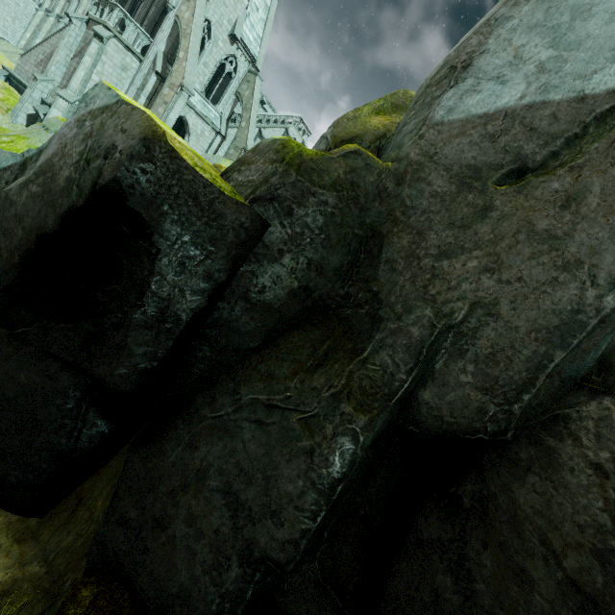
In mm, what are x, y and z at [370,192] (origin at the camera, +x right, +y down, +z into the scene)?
(593, -1082, 2896)

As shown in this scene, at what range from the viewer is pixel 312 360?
2.79 meters

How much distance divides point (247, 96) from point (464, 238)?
102 feet

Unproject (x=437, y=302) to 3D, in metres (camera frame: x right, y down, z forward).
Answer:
(1.05, -0.04, 2.47)

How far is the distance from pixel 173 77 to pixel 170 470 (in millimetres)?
25443

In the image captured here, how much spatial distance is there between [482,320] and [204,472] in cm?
279

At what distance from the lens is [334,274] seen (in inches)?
119

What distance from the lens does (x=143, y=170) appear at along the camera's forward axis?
230 cm

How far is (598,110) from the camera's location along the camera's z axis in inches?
96.2

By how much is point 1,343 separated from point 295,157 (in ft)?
10.8

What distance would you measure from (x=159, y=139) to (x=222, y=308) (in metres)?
1.46

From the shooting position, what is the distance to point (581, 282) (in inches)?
86.4

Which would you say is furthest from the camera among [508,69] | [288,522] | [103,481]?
[103,481]

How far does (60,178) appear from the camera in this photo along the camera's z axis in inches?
99.0

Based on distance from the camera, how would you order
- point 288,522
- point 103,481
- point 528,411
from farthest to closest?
point 103,481 → point 288,522 → point 528,411

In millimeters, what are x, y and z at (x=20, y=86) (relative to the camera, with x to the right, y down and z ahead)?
(-21455, -16567, 23000)

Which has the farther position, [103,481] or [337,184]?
[103,481]

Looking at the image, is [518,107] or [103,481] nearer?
[518,107]

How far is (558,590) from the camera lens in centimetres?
168

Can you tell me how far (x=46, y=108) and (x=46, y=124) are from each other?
2356 cm

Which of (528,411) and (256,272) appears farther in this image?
(256,272)

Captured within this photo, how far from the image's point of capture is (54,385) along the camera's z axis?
3064mm

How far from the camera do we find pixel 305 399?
2.64m
